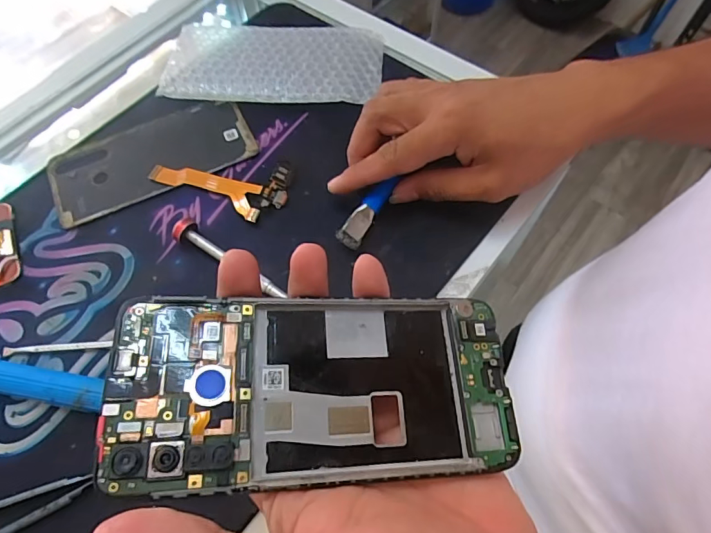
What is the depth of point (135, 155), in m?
0.347
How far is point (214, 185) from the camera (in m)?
0.326
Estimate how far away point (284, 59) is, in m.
0.376
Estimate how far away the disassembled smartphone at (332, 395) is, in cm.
17.3
